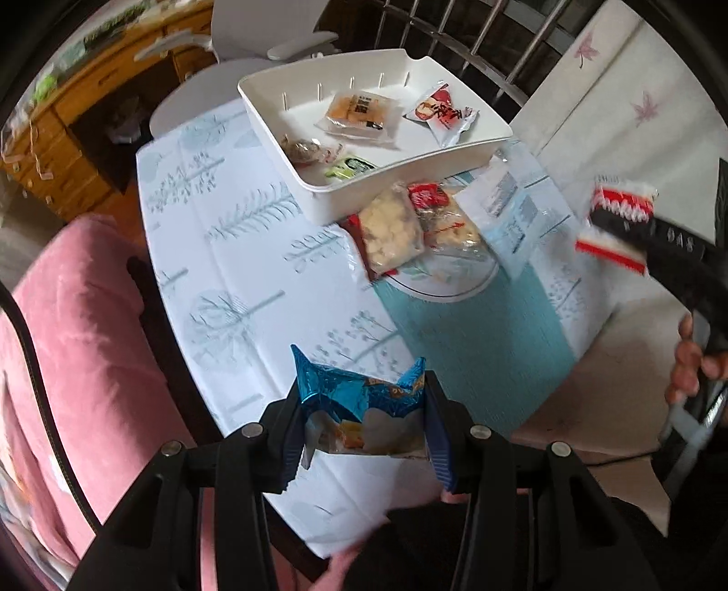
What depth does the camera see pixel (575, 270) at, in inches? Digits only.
14.7
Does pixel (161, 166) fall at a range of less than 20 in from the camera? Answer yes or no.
Yes.
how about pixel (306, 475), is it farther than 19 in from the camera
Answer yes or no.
No.
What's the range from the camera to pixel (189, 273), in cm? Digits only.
28.5
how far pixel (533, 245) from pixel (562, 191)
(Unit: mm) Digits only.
234
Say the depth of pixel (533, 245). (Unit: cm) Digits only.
31.5
